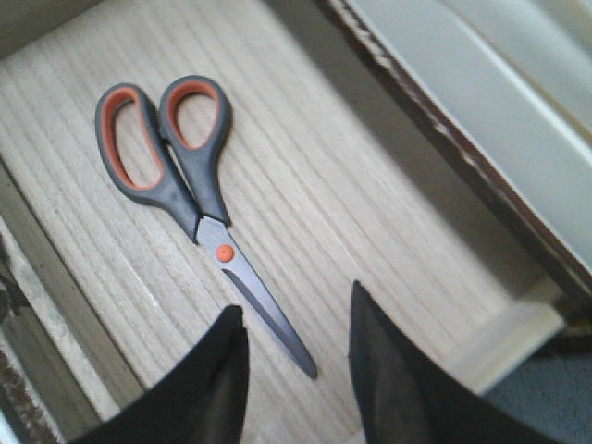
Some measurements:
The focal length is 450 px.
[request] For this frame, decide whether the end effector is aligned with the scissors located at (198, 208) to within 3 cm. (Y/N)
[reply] N
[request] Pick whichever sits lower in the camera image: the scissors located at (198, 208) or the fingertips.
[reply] the fingertips
